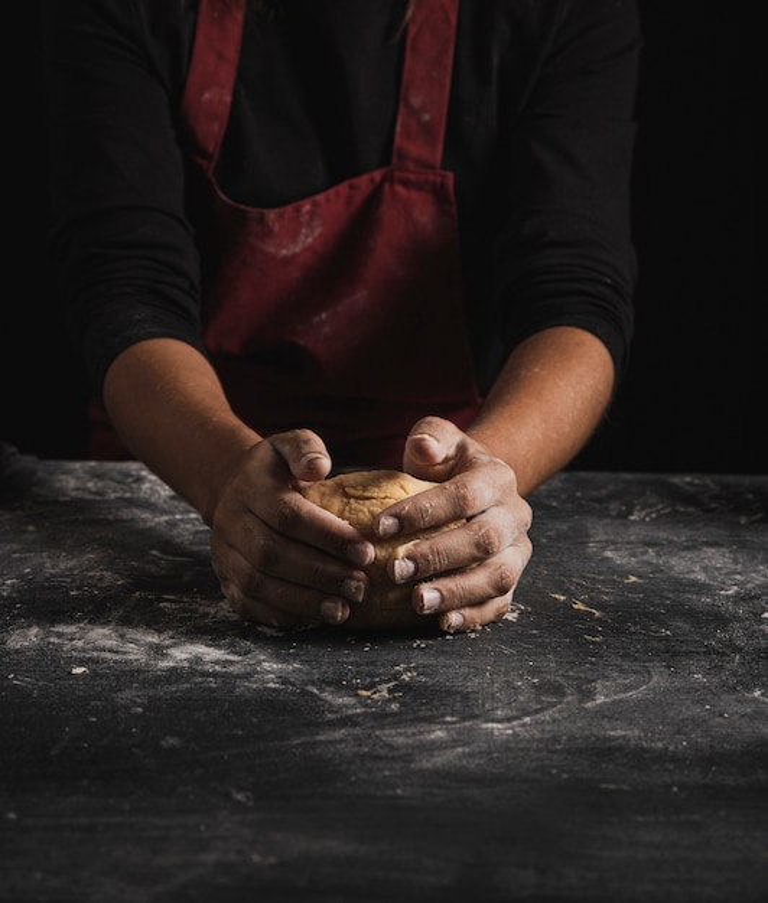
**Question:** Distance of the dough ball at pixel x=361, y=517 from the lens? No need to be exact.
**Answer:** 1.16 metres

